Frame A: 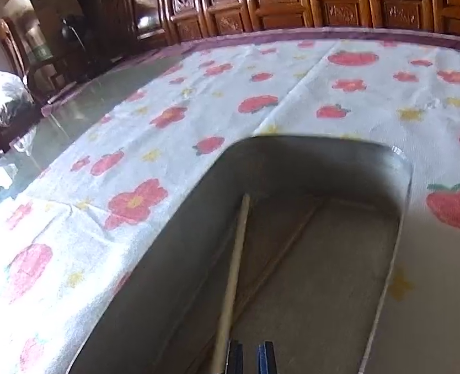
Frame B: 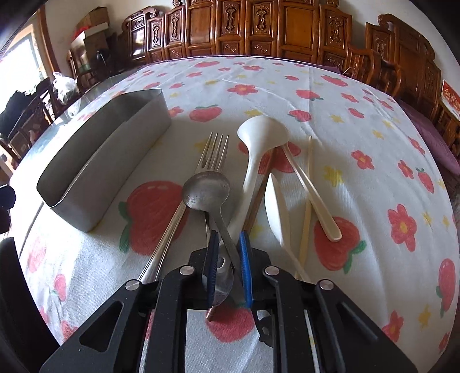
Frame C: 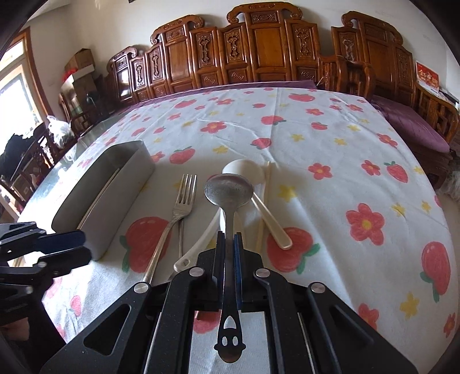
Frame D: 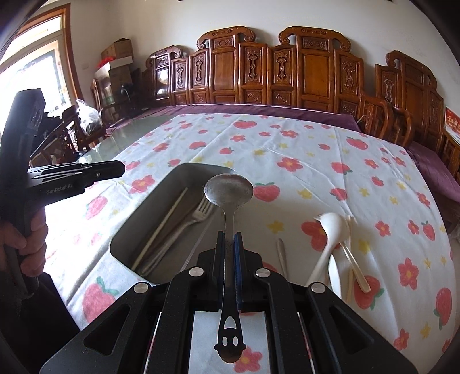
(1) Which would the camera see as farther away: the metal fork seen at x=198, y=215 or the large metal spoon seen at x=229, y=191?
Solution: The metal fork
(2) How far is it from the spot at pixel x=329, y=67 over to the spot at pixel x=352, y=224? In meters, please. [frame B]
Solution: 1.108m
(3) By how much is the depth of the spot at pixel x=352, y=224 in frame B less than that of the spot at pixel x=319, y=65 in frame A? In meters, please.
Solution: 0.347m
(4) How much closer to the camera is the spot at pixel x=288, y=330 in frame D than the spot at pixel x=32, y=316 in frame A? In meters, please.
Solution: 0.197m
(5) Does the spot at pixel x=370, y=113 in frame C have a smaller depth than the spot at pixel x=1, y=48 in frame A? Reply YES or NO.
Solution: YES
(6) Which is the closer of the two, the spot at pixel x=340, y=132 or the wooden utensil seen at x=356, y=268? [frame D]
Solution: The wooden utensil seen at x=356, y=268
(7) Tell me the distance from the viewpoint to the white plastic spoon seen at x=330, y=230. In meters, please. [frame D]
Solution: 0.210m
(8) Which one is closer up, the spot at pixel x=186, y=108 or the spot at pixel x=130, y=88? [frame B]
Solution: The spot at pixel x=186, y=108
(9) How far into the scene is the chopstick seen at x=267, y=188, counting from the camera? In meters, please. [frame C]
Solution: 0.218m
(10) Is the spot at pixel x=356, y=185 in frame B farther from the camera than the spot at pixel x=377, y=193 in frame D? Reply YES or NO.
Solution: NO
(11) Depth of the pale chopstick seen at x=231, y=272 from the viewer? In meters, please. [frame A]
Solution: 0.211m
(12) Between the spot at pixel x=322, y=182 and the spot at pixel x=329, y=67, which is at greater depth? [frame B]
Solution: The spot at pixel x=329, y=67
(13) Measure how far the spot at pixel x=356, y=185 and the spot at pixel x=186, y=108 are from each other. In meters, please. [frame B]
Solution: 0.266m
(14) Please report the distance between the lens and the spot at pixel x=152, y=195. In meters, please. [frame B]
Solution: 0.165m
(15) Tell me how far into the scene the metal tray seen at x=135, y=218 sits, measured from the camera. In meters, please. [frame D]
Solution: 0.238m
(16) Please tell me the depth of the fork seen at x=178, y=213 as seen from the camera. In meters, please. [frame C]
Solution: 0.217m
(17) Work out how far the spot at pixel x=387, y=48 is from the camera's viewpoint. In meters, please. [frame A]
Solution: 0.498m
